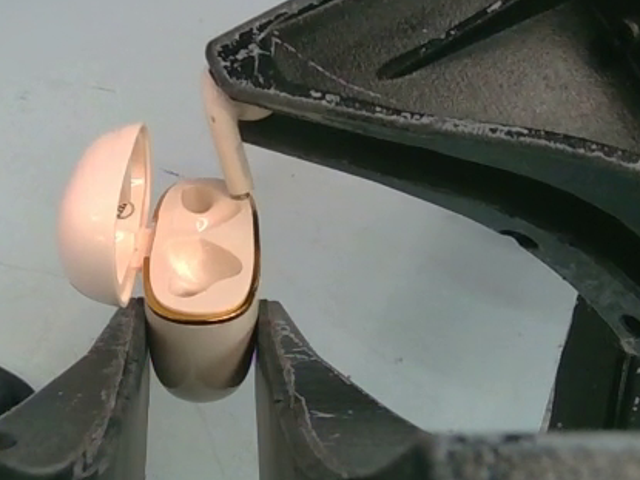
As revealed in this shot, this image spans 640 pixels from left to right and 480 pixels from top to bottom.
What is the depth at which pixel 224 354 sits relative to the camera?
0.123 meters

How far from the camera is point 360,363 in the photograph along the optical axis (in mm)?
350

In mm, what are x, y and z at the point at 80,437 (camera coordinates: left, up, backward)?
(27, -23, -73)

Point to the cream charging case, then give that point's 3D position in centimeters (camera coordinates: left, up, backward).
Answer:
(198,303), at (2.3, -1.2, -12.0)

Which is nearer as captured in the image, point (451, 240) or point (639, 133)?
point (639, 133)

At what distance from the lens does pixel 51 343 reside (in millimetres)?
353

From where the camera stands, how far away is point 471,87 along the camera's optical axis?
0.446 feet

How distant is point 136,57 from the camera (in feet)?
1.926

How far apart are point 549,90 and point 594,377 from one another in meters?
0.261

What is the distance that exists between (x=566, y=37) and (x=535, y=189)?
0.032m

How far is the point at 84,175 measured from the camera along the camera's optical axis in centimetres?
11.7

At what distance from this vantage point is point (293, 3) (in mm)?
138

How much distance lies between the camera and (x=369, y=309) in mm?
377

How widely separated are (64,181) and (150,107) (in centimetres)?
10.6

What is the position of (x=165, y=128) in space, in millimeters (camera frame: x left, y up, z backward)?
(121, 87, -505)

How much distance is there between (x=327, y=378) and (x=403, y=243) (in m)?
0.320

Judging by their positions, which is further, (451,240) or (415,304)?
(451,240)

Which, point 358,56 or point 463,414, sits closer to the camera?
point 358,56
